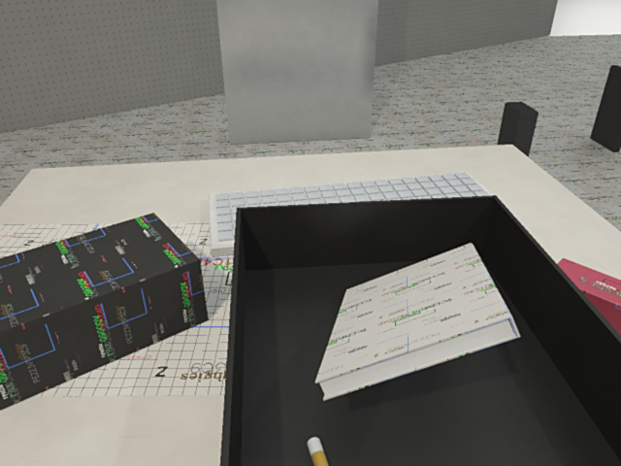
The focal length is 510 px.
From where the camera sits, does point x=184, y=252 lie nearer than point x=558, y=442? No.
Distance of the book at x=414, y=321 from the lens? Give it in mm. 338mm.
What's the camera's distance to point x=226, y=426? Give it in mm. 281mm.
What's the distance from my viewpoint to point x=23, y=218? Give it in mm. 634mm.
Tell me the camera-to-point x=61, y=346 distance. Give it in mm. 391mm.
